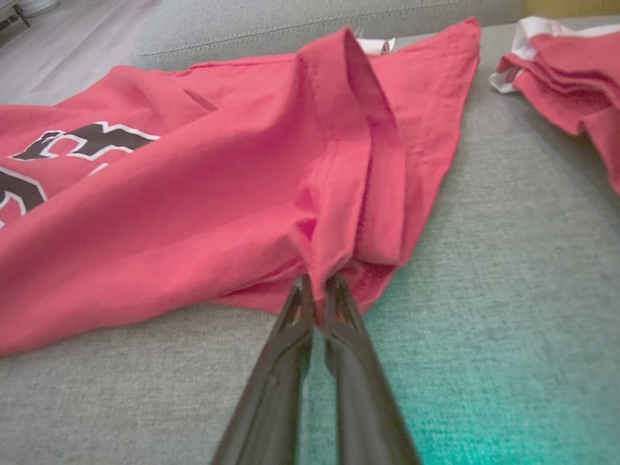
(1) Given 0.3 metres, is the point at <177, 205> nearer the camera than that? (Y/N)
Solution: Y
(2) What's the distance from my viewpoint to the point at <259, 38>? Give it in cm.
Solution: 42 centimetres
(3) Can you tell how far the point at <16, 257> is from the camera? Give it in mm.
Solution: 108 millimetres
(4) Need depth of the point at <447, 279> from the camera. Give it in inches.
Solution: 4 inches
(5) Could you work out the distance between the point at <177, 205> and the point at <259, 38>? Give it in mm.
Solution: 384 millimetres
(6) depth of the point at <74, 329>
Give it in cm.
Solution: 11 centimetres
